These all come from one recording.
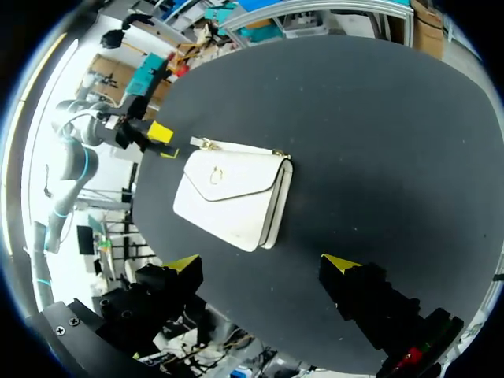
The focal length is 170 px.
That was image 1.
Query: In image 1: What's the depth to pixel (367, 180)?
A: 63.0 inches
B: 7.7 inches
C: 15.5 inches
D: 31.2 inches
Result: B
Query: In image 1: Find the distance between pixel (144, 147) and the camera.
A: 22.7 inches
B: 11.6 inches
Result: B
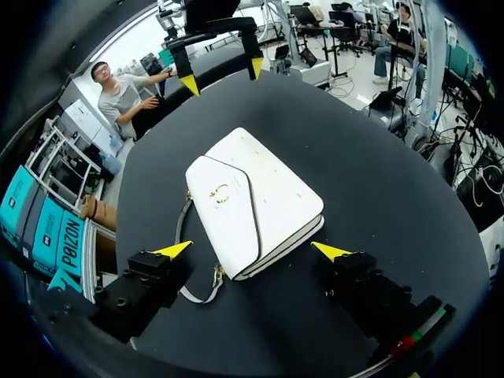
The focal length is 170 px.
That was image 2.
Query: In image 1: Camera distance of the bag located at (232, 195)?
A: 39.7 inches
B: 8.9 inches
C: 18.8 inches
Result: B
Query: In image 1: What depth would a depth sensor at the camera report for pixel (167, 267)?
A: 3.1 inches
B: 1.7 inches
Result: A
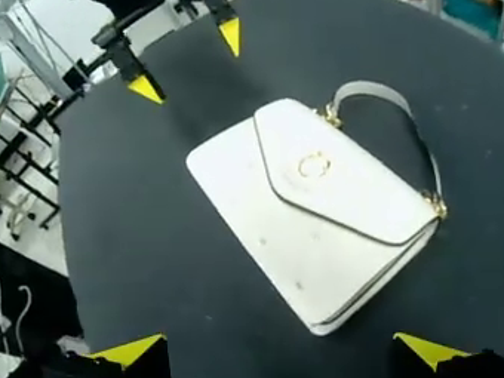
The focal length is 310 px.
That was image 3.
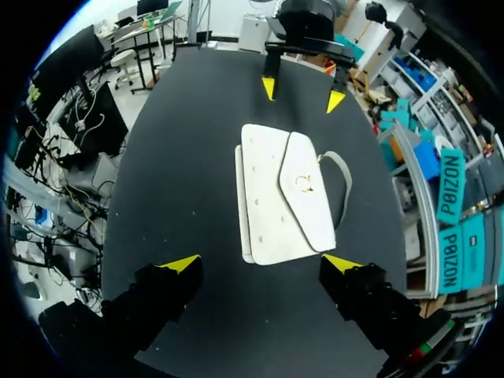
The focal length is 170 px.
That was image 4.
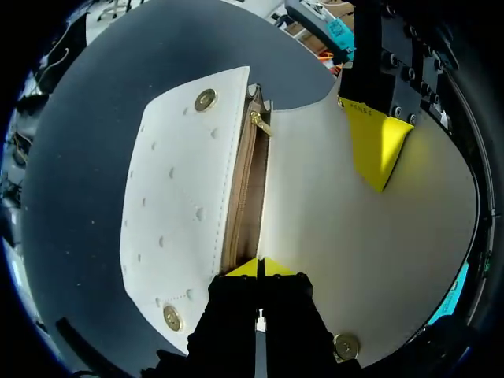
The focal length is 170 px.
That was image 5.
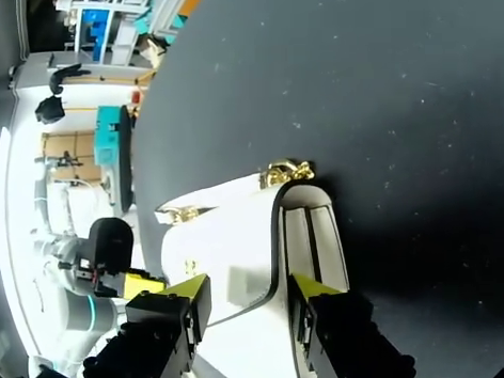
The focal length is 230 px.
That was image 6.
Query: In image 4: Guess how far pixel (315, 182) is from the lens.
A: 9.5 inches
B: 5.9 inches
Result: A
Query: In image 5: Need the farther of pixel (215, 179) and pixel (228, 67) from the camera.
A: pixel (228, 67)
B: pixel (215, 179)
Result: A
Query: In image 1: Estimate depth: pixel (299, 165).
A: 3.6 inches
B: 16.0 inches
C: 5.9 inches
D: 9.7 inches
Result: D
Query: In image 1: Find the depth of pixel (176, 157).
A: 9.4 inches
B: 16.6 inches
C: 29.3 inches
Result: B
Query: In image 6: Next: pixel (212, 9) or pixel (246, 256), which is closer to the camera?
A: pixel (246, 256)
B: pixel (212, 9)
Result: A
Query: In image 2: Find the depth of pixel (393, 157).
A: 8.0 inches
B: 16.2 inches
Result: A
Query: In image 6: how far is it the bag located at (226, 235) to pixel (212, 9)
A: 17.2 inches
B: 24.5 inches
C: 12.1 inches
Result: C
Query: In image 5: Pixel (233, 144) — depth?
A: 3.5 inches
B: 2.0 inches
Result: A
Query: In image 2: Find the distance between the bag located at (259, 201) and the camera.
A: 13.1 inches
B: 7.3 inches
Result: B
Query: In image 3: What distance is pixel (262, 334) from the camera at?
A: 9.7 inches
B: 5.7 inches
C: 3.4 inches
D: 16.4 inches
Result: A
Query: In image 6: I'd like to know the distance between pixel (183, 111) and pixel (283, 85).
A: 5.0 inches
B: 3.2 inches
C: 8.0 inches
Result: C
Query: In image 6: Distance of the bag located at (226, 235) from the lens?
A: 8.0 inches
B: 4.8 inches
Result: B
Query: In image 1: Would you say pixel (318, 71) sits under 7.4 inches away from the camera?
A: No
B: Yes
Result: A
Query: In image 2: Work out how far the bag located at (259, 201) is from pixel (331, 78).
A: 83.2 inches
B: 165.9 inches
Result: A
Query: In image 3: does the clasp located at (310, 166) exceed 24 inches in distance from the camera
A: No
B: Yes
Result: A
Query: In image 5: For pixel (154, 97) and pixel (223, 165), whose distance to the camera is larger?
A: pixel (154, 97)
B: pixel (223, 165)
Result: A
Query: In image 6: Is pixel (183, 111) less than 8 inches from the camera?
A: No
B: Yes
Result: A
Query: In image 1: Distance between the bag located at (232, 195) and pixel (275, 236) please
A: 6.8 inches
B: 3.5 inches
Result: B
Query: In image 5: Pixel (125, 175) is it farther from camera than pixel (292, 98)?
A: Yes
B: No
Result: B
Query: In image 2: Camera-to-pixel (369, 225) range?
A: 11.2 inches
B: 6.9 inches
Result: B
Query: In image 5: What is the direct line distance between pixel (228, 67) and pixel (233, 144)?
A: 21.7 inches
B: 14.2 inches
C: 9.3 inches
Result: C
